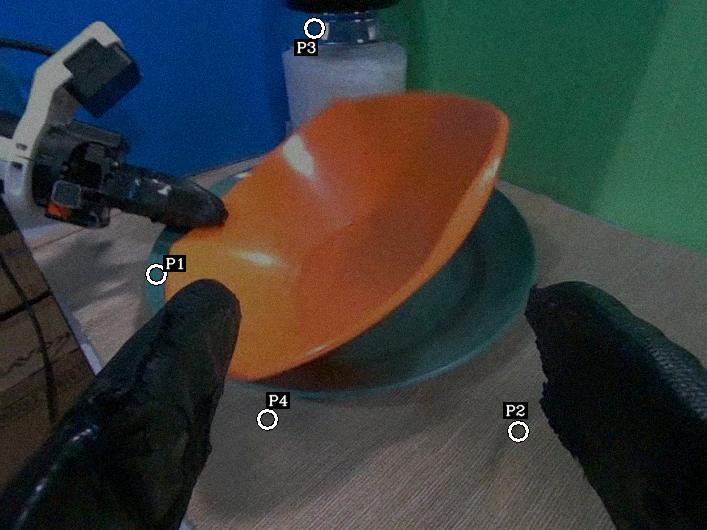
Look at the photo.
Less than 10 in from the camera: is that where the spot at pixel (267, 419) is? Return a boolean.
true

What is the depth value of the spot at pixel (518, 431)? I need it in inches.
8.2

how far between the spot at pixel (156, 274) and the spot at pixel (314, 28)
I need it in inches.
8.9

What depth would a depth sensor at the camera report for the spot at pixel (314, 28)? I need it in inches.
13.8

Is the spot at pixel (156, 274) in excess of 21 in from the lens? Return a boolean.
false

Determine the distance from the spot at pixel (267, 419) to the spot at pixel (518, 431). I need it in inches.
4.7

